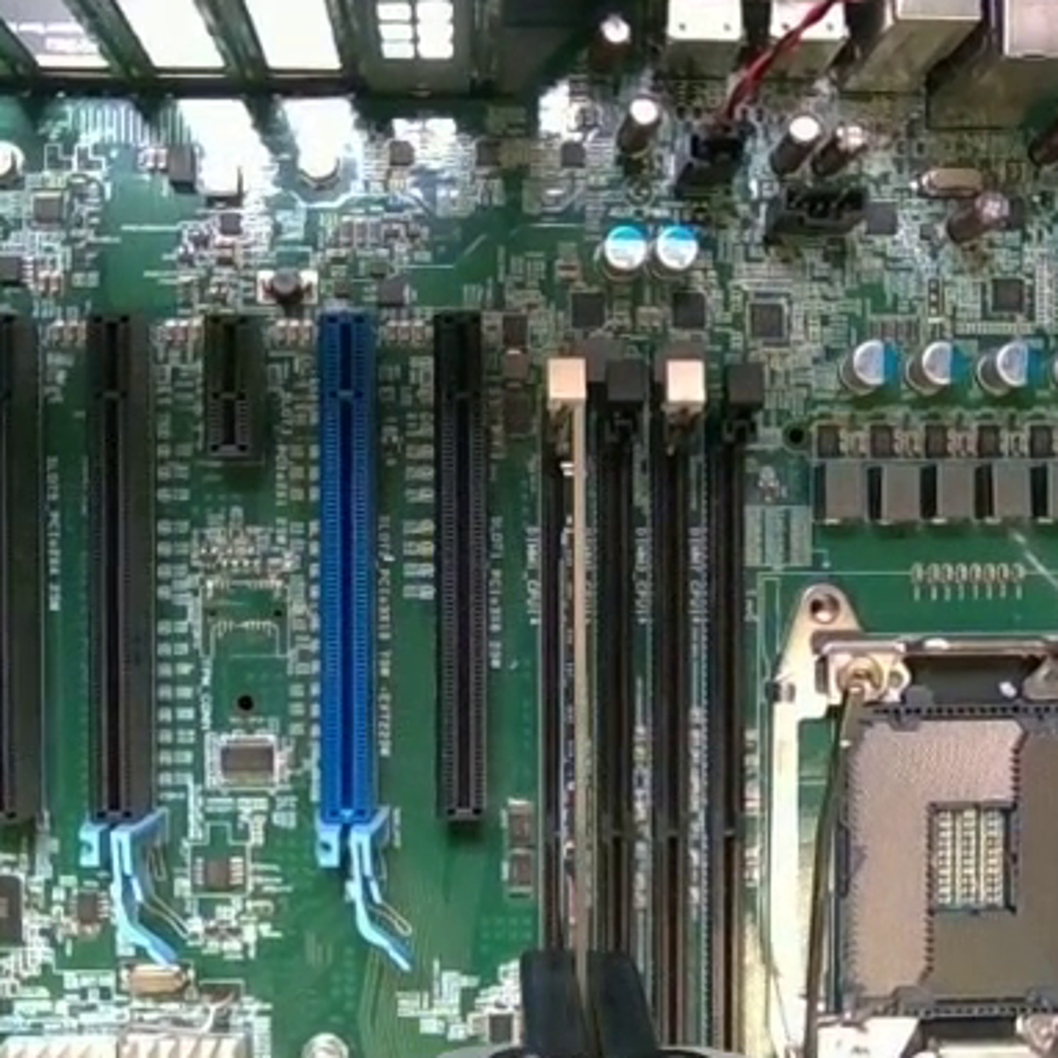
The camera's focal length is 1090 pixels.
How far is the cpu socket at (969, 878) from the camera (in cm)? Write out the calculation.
Actual size ~ 5.8 cm
Opposite edges: (969, 705), (969, 1015)
Apparent size = 1015 - 705 = 310 px
Depth = focal length * actual size / apparent size = 1090 * 5.8 / 310 = 20.4 cm
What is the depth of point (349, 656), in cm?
19.4
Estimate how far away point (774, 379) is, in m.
0.203
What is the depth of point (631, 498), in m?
0.200
